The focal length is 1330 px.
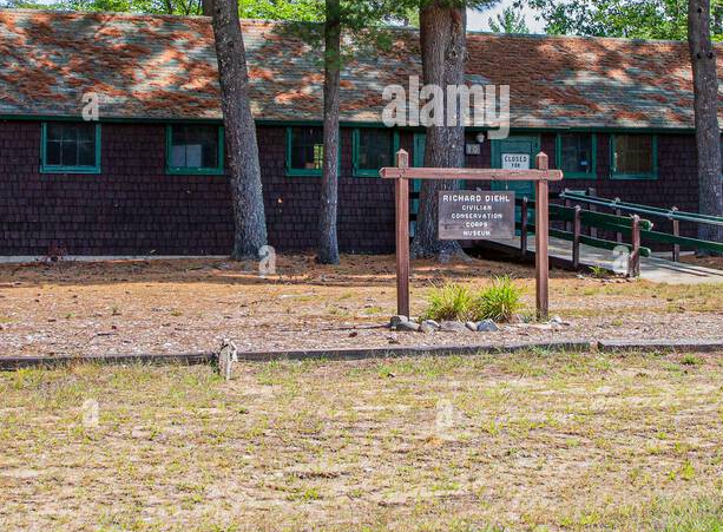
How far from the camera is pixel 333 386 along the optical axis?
1034 cm

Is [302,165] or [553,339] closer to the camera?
[553,339]

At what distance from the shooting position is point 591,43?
102ft

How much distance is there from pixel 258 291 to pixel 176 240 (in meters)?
7.21

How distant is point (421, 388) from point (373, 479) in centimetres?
282

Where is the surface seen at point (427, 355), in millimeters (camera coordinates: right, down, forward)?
(593, 796, 11936)

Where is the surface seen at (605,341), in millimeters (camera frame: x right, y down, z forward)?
(2248, 695, 12199)

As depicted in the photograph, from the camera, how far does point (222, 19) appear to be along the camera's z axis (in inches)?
901

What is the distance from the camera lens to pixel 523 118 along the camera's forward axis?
26556 mm

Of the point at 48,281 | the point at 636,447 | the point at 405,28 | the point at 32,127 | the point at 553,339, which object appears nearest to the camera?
the point at 636,447

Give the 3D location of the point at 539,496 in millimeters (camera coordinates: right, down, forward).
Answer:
(950, 1219, 7129)

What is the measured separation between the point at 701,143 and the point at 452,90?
18.1 feet

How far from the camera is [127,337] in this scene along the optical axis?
12.9m

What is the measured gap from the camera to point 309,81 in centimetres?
2688

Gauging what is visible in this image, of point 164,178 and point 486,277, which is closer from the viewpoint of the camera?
point 486,277

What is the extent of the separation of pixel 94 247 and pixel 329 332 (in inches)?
493

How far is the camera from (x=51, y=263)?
2376 centimetres

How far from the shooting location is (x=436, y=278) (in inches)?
798

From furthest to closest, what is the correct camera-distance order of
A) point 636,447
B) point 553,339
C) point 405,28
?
point 405,28, point 553,339, point 636,447

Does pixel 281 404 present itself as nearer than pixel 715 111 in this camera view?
Yes

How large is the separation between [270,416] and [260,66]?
18.9m

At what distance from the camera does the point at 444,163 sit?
75.5 feet

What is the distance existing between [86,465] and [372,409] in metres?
2.29
